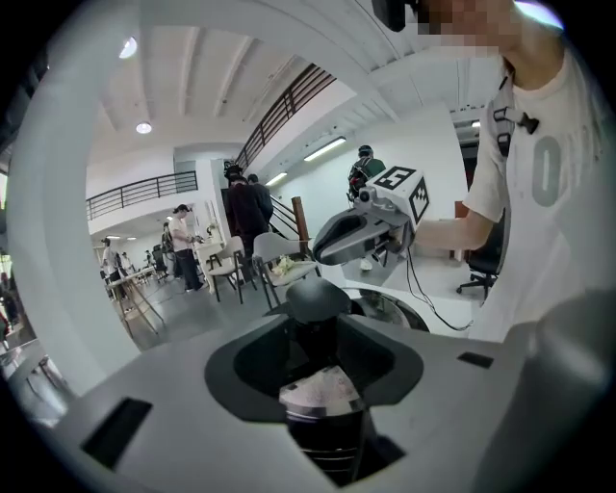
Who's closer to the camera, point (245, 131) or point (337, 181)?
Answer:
Point (337, 181)
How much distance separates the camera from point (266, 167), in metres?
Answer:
3.46 m
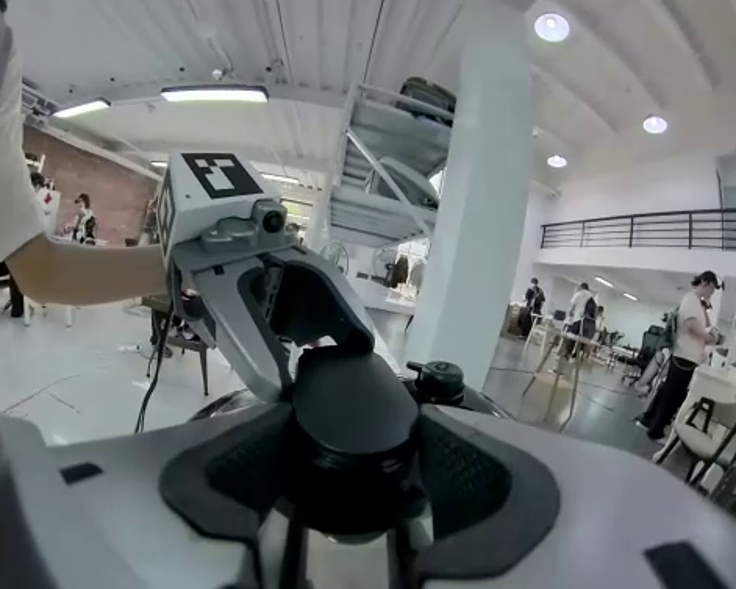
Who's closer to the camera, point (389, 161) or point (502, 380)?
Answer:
Point (389, 161)
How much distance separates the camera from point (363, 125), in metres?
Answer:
1.03 m
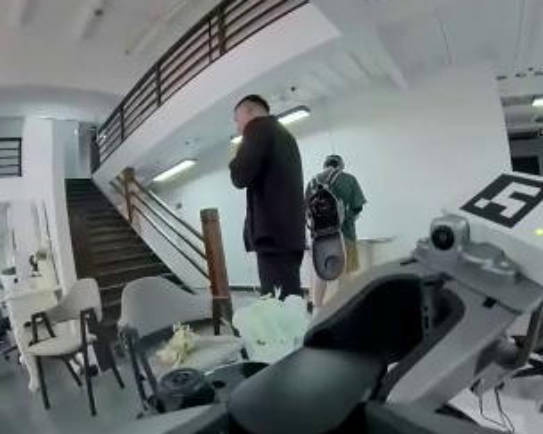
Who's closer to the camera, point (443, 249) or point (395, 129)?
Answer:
Point (443, 249)
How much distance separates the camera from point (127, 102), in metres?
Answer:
4.42 m
